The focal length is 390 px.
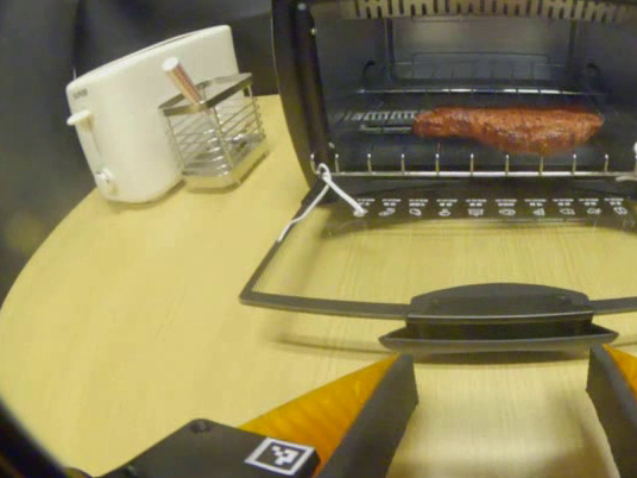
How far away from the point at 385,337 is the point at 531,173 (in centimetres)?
19.0

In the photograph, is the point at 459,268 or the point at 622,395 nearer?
the point at 622,395

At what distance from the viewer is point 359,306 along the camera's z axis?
206mm

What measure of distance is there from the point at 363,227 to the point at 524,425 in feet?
0.72

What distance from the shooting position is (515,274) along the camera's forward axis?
23.8cm

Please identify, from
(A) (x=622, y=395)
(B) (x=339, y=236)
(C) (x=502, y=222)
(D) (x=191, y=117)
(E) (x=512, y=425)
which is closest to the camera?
(A) (x=622, y=395)

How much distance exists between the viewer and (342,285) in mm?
275

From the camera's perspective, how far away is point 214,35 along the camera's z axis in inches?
17.60

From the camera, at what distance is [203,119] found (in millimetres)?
387

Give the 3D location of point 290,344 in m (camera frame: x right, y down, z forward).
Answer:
(-0.024, 0.079, 0.251)

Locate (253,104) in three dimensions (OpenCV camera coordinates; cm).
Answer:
(-9.3, -18.0, 44.9)

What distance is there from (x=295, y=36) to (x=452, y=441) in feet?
1.01

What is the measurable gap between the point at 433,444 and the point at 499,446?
34mm

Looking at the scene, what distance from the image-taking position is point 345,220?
0.34 m

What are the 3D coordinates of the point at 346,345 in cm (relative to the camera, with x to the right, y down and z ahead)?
(1.3, 7.7, 23.8)

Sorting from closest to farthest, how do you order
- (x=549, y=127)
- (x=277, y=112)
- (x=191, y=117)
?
(x=549, y=127)
(x=191, y=117)
(x=277, y=112)

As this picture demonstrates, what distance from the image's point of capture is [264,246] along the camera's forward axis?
1.128ft

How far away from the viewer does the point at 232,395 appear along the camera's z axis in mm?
229

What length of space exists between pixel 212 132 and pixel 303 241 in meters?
0.18

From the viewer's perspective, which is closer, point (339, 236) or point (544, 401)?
point (544, 401)

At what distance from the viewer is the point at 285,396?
0.22 metres

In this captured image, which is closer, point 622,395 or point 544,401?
point 622,395

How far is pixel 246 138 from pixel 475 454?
422 millimetres
